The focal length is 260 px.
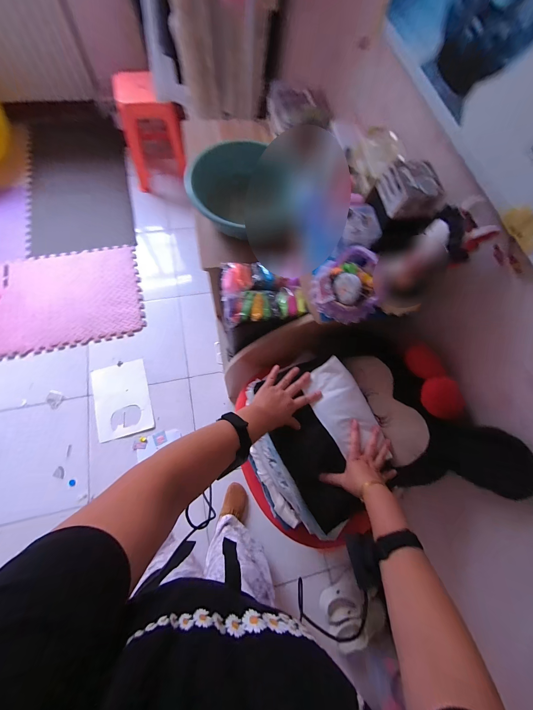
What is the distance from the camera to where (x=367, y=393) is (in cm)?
62.8

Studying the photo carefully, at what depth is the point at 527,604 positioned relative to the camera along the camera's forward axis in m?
0.52

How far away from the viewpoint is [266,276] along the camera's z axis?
62.8 centimetres

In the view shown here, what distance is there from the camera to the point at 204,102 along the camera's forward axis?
1370 mm

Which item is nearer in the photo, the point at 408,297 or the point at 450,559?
the point at 408,297

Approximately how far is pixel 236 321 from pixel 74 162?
6.441ft

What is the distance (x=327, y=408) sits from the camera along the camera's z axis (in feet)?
1.89

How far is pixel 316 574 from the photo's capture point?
1240 mm

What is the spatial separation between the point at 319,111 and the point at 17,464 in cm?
203.5

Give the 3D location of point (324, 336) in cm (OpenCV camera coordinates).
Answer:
(15.8, -4.9, 70.3)

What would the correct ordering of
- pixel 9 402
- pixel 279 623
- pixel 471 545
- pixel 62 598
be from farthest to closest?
1. pixel 9 402
2. pixel 471 545
3. pixel 279 623
4. pixel 62 598

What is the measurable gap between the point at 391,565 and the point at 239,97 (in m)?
2.07

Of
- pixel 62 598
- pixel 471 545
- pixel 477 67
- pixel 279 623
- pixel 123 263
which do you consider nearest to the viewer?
pixel 62 598

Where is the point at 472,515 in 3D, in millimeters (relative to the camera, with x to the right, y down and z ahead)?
(489, 382, 620)

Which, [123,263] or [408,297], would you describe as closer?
[408,297]

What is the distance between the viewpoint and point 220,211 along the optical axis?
2.793ft

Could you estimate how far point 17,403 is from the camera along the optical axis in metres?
1.40

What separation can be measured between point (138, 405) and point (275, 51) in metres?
1.91

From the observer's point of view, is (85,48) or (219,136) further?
(85,48)

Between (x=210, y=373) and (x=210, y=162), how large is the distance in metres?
0.99

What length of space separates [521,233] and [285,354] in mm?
529

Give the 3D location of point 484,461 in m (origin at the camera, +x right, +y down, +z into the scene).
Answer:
(0.467, 0.228, 0.558)

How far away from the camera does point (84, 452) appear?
1.33 meters
